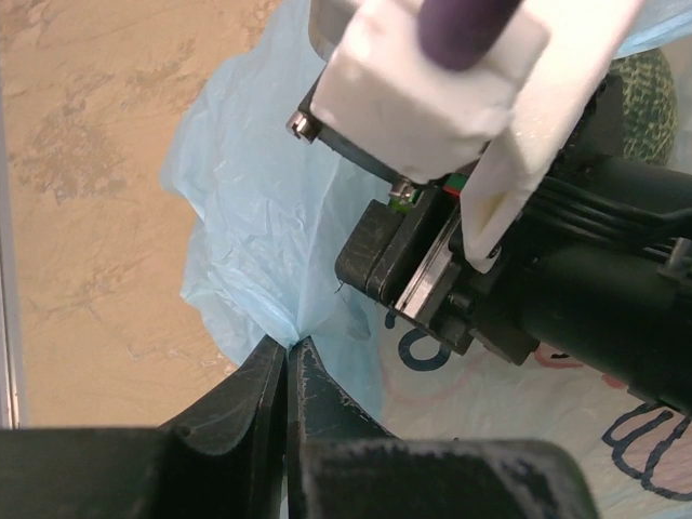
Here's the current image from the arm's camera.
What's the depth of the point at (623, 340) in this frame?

approx. 116 millimetres

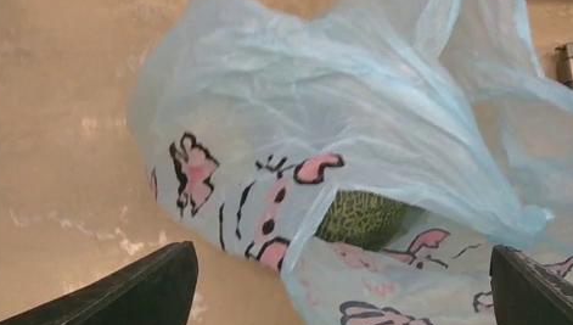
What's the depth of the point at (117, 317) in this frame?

approx. 107 millimetres

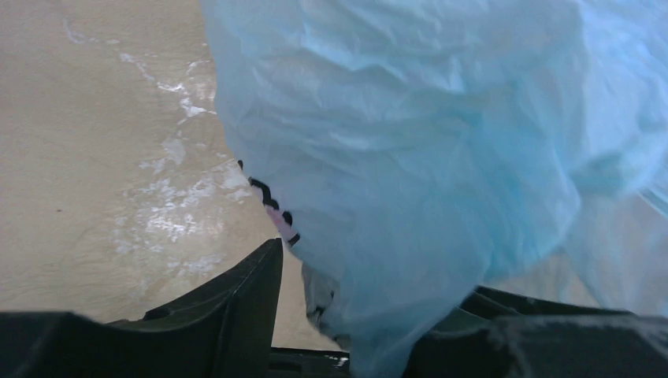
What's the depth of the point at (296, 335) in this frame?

approx. 314 millimetres

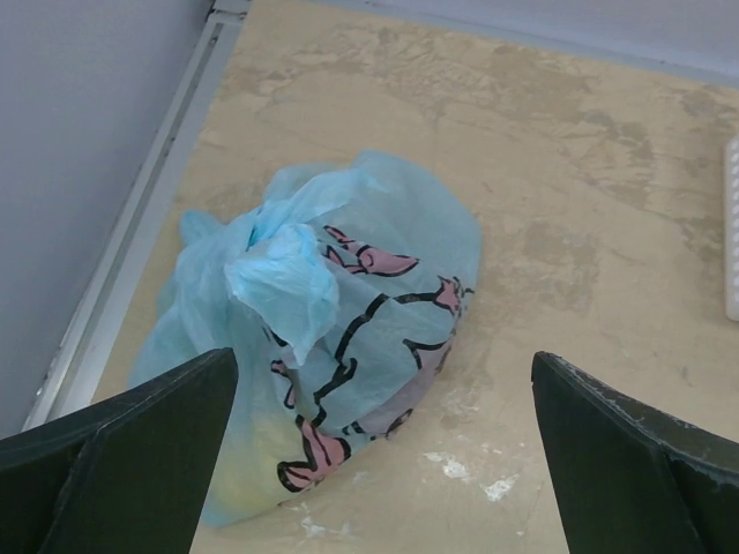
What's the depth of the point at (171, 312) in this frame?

approx. 309 millimetres

